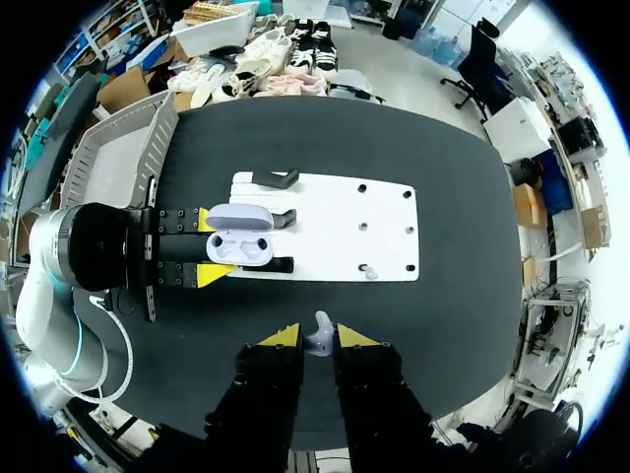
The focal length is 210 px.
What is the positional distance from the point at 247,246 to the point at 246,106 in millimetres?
341

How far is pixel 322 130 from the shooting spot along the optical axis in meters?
0.328

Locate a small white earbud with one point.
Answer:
(320, 328)

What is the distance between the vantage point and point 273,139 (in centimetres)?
31.7

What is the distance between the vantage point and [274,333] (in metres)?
0.282

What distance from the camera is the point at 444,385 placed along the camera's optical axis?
303 millimetres

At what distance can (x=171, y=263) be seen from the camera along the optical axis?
0.141m

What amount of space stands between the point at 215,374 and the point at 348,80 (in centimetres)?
183.4

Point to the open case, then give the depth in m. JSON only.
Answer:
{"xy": [238, 247], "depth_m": 0.138}

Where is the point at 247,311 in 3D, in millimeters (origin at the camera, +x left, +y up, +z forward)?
(105, -94, 281)

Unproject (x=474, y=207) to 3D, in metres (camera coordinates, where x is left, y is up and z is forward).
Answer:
(-0.335, 0.086, 0.350)

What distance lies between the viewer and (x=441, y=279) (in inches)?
12.65

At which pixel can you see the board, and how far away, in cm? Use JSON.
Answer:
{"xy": [345, 227], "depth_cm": 30.2}

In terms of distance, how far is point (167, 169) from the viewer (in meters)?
0.290

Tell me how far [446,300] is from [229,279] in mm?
368

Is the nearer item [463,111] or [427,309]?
[427,309]

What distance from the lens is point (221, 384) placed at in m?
0.260

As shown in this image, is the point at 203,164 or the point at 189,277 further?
the point at 203,164

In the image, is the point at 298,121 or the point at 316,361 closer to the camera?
the point at 316,361

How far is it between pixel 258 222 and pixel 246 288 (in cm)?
18.2
